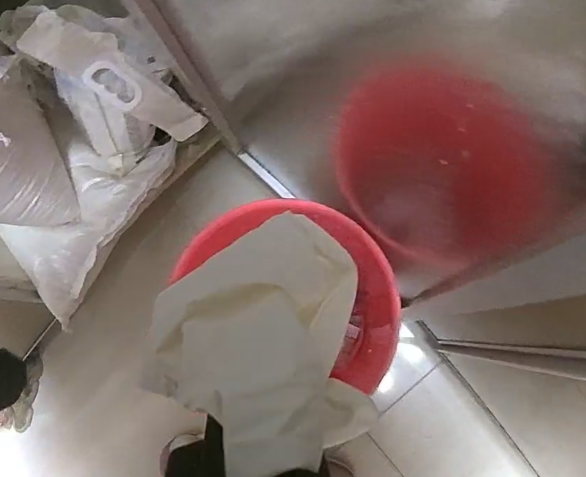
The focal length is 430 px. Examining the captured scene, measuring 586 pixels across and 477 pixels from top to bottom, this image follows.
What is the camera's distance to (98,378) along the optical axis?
1.970 ft

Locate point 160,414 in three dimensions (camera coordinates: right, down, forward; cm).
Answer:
(-20.0, 26.6, 58.1)

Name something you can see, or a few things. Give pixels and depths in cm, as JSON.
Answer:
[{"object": "bin", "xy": [380, 305], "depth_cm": 38.2}]

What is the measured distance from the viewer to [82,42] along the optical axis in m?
0.347

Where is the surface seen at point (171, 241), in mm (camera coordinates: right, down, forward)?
(-184, 3, 626)

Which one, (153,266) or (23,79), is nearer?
(23,79)

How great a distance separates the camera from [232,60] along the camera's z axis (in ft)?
0.903

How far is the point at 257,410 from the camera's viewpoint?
0.093 meters

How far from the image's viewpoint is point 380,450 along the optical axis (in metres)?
0.537

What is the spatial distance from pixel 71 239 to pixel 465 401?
0.586 m

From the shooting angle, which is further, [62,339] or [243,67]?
[62,339]

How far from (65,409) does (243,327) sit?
67.4 centimetres

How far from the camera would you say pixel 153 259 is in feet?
2.048

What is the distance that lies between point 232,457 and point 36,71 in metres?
0.492

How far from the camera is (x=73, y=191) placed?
487 millimetres

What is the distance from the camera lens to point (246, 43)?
0.226 meters

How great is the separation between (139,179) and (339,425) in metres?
0.455

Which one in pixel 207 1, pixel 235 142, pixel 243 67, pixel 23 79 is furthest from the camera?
pixel 235 142
